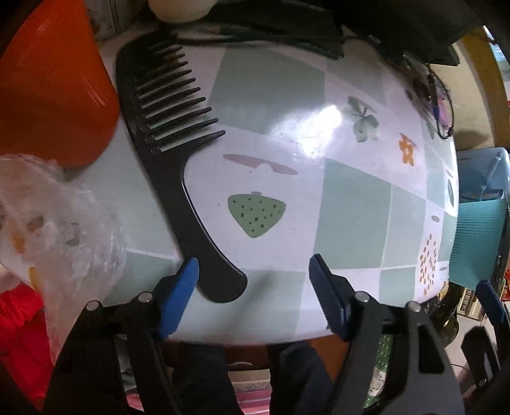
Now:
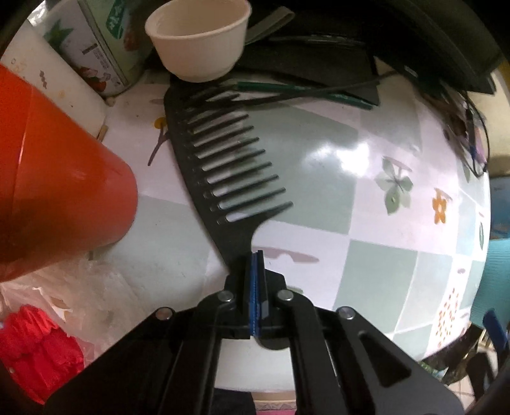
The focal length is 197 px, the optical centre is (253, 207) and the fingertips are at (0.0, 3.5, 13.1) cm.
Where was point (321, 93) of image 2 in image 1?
[290, 40]
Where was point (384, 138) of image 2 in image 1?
[349, 83]
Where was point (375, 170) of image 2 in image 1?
[342, 104]
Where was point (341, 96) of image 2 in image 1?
[308, 45]
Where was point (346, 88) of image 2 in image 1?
[312, 39]
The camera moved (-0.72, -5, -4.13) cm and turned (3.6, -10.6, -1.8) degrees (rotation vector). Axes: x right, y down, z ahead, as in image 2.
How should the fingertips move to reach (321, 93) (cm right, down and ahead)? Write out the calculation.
Same point in image 1: (290, 40)
Lens distortion: too large to triangulate
Depth by eye ≈ 17.1 cm
Right of the camera ≈ 7.0 cm
Down from the camera ≈ -11.9 cm
From the fingertips = (right, down, depth) − fingertips = (7.0, -11.9, 17.1) − (0.0, 3.5, 13.1) = (7.0, -15.4, 4.0) cm
Between the fingers? no
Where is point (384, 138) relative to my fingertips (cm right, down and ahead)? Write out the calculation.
Same point in image 1: (349, 83)
Lens distortion: too large to triangulate
Depth by eye ≈ 18.5 cm
Right of the camera ≈ 15.5 cm
Down from the camera ≈ -8.2 cm
From the fingertips = (right, down, depth) − fingertips = (15.5, -8.2, 18.5) − (0.0, 3.5, 13.1) = (15.5, -11.7, 5.4) cm
Between the fingers? no
